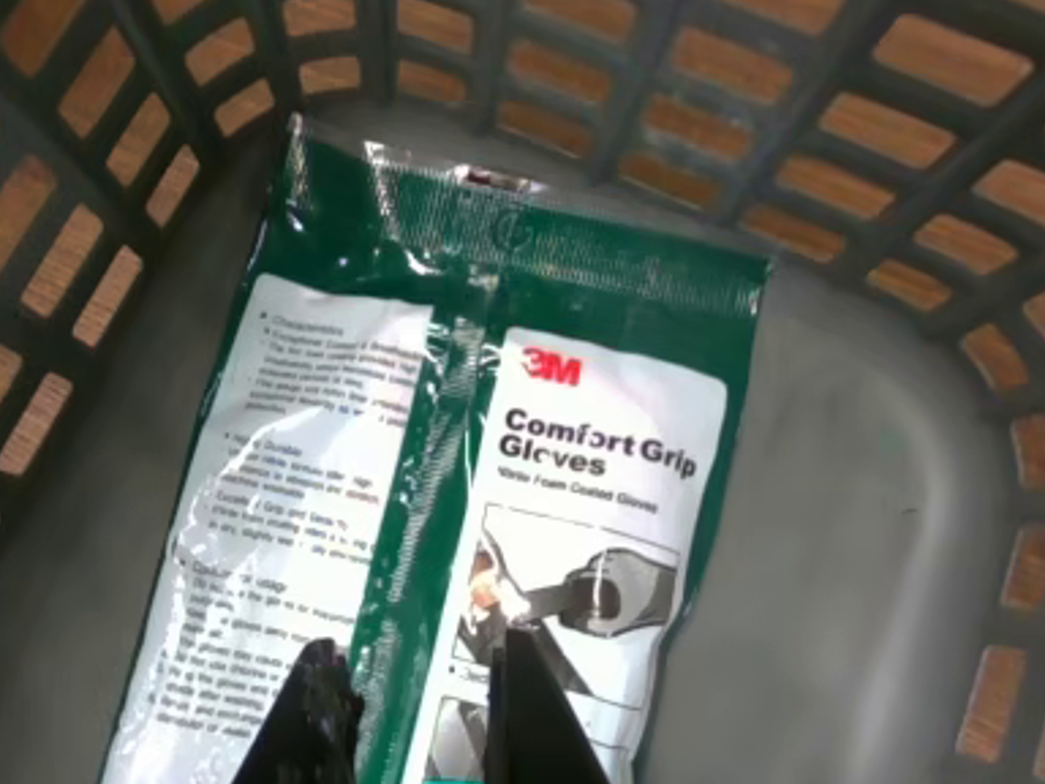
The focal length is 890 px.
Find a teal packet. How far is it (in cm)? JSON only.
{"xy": [472, 423], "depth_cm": 22.9}
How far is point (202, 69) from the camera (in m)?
0.215
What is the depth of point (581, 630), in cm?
21.9
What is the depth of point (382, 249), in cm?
24.0
